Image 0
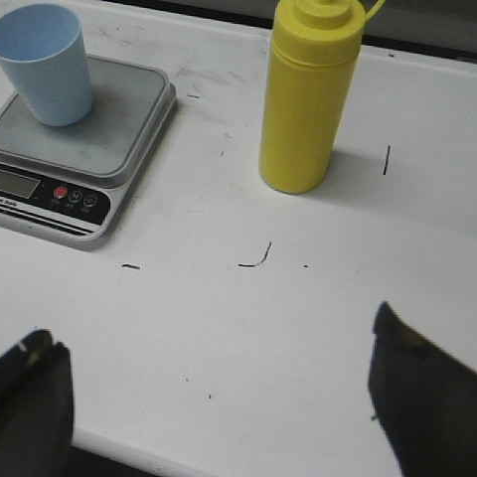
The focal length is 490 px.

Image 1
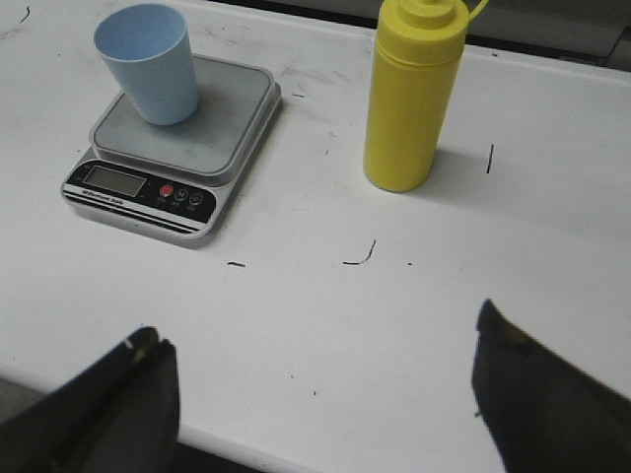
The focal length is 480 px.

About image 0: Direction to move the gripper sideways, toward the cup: left.
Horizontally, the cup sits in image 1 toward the left.
